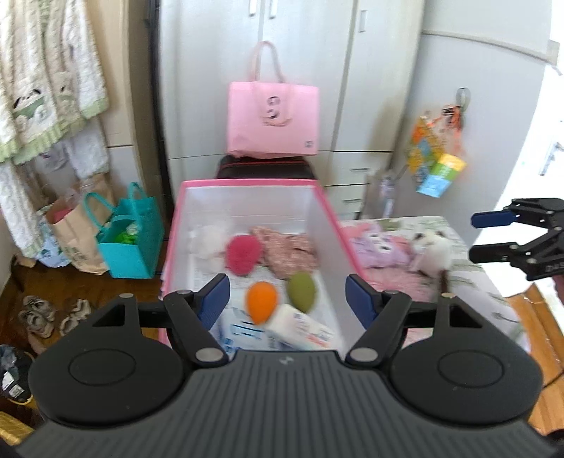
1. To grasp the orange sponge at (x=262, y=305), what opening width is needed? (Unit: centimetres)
To fit around the orange sponge at (x=262, y=305), the fingers should spread 4.1 centimetres.
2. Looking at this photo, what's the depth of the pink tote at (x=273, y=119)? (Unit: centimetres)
The pink tote at (x=273, y=119) appears at a camera distance of 86.2 centimetres.
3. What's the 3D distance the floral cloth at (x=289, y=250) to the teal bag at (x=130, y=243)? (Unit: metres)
The estimated distance from the teal bag at (x=130, y=243) to the floral cloth at (x=289, y=250) is 0.666 metres.
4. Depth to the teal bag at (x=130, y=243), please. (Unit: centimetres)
Along the camera's viewing axis, the teal bag at (x=130, y=243) is 78.0 centimetres out.
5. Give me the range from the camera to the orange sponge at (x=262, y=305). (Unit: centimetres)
The orange sponge at (x=262, y=305) lies at roughly 29.8 centimetres from the camera.
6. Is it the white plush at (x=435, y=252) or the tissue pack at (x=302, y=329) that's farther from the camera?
Of the two, the white plush at (x=435, y=252) and the tissue pack at (x=302, y=329), the farther is the white plush.
